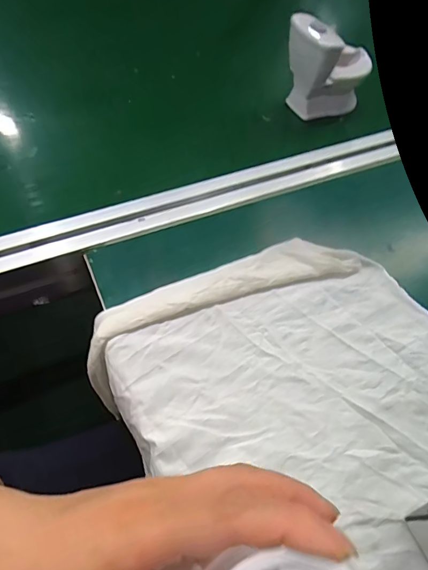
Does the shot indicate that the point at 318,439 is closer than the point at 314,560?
No

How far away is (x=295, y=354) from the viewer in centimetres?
33.6

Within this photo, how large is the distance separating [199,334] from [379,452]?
0.162m

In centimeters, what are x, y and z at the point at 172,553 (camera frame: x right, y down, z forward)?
(-1.6, 10.3, 15.6)

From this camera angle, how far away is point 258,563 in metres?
0.149

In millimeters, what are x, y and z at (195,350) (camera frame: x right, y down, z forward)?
(-15, 53, 333)

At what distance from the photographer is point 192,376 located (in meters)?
0.321

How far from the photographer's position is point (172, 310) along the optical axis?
344 millimetres

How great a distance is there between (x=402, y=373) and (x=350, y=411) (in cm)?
5.7

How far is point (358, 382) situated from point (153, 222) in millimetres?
235

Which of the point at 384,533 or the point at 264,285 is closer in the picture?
the point at 384,533

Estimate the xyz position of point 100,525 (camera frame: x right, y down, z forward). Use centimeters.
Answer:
(-4.6, 9.7, 16.5)

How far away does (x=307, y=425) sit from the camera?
0.305 metres

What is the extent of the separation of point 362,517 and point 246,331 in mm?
158

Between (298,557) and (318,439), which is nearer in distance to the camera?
(298,557)

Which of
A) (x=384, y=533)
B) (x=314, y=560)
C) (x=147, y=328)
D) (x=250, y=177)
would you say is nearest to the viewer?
(x=314, y=560)

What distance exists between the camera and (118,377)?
32.4 cm

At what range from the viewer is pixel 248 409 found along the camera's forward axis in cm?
30.8

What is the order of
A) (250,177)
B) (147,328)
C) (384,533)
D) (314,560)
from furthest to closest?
(250,177), (147,328), (384,533), (314,560)

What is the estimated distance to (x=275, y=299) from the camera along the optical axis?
14.30 inches

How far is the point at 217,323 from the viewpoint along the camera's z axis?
0.347m

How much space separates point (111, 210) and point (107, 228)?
0.023 meters

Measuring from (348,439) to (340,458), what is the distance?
0.016 meters
